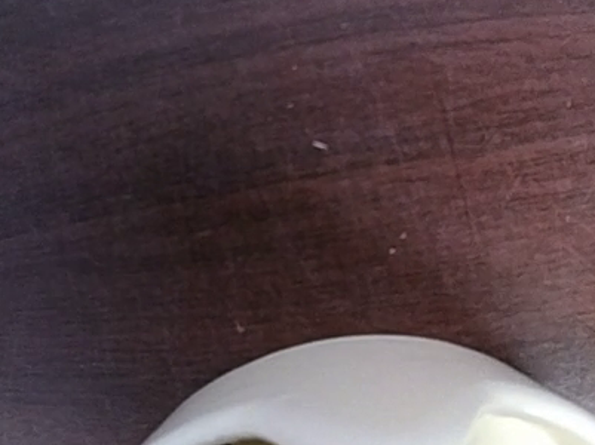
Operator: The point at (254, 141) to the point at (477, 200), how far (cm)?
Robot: 5.2
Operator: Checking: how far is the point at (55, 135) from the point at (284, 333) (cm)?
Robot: 7.4
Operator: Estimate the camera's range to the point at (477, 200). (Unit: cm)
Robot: 10.7
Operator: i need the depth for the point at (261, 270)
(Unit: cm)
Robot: 10.9
